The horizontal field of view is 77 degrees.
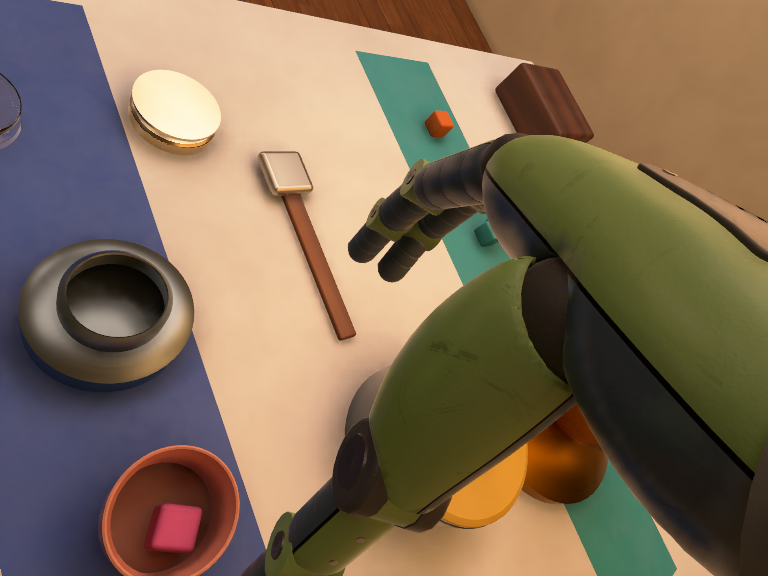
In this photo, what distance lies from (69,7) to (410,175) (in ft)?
1.687

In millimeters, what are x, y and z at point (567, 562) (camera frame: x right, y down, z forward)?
(215, 321, 569)

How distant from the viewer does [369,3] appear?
7.878ft

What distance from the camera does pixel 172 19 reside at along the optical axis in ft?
1.844

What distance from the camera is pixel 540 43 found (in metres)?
2.716

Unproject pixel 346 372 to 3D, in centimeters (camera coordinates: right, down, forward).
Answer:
(-3.9, 8.8, 50.5)

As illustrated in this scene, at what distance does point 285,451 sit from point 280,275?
0.176 m

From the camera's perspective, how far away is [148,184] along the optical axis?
1.528ft

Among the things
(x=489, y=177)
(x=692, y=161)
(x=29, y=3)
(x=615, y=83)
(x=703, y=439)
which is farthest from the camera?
(x=615, y=83)

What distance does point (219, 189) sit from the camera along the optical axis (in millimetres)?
507

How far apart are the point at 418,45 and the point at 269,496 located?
75.1 centimetres

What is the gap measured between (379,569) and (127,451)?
0.243 metres

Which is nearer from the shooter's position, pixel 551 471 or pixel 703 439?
pixel 703 439

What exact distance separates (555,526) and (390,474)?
579 millimetres

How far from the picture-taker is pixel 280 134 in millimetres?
584

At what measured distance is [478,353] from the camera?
0.082 metres

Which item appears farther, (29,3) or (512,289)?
(29,3)

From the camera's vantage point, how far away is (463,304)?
8.6cm

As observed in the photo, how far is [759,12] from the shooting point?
2002 millimetres

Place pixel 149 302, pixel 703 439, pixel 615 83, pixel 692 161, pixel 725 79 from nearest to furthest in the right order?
pixel 703 439 < pixel 149 302 < pixel 725 79 < pixel 692 161 < pixel 615 83

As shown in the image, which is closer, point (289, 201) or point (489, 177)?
point (489, 177)

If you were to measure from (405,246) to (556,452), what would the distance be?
455 mm

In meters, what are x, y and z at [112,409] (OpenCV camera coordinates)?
(-0.210, 0.094, 0.376)
